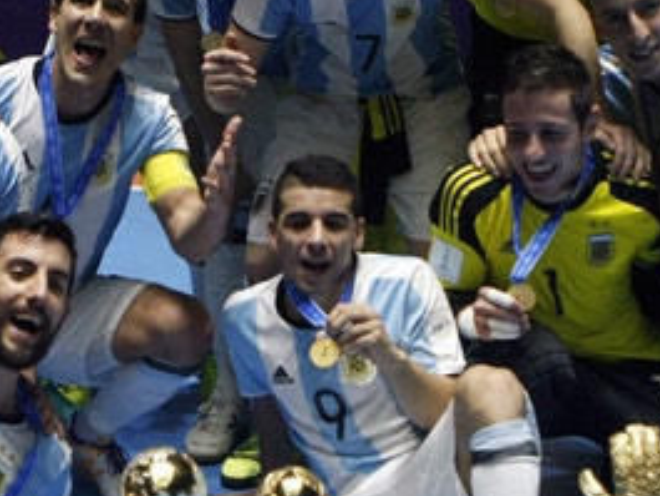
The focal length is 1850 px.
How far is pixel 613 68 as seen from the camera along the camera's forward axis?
19.1 feet

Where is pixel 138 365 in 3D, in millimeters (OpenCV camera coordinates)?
(-563, 343, 5411)

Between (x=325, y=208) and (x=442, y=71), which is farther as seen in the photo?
(x=442, y=71)

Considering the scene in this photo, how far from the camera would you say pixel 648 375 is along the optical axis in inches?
208

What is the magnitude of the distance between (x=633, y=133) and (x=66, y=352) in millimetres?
1758

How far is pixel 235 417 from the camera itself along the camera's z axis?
598 centimetres

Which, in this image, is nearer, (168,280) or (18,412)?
(18,412)

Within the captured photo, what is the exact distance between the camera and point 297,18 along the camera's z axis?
19.0 ft

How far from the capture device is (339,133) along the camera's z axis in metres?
6.02

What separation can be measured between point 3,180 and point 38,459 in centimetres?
103

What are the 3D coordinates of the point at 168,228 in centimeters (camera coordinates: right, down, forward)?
(-46, -6, 527)

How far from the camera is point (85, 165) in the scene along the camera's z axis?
17.3 feet

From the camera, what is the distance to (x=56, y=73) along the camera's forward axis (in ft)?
17.2

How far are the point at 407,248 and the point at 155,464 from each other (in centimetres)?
250

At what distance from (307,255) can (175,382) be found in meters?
1.00

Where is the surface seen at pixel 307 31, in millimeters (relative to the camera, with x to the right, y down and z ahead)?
(-72, -677, 5834)

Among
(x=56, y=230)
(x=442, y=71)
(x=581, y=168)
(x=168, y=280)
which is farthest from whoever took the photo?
(x=168, y=280)

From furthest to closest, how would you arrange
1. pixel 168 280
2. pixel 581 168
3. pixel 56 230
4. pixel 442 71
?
pixel 168 280, pixel 442 71, pixel 581 168, pixel 56 230

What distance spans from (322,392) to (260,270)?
67cm

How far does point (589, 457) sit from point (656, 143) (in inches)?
43.3

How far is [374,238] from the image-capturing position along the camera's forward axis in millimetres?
6188

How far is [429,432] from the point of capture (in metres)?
4.70

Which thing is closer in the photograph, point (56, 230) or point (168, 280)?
point (56, 230)
